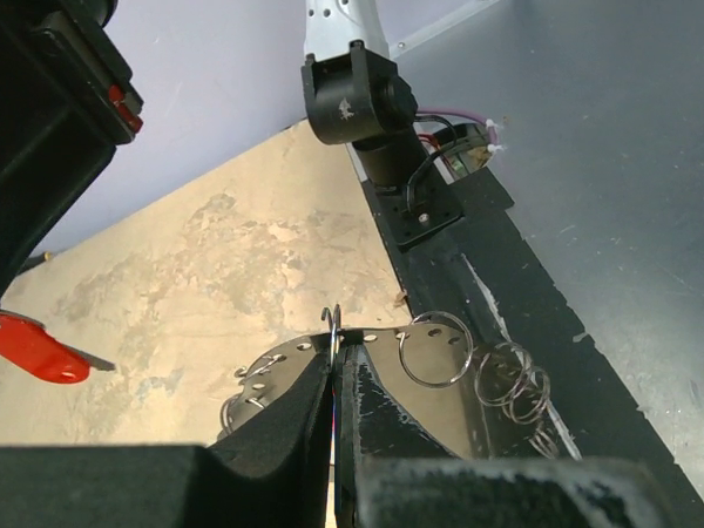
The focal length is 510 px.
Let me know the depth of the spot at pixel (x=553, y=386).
I'd say 0.333 m.

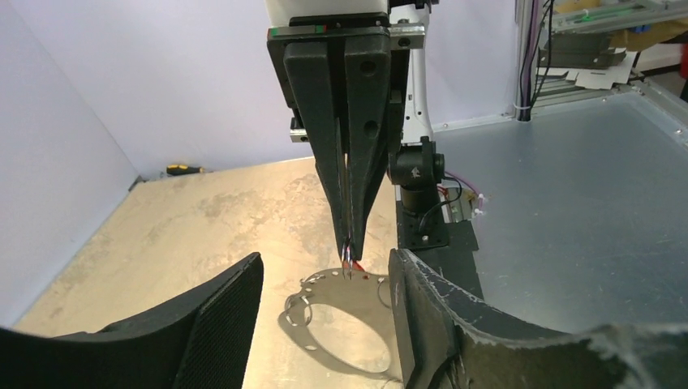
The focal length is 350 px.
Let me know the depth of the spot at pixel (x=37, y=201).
I'd say 0.729 m.

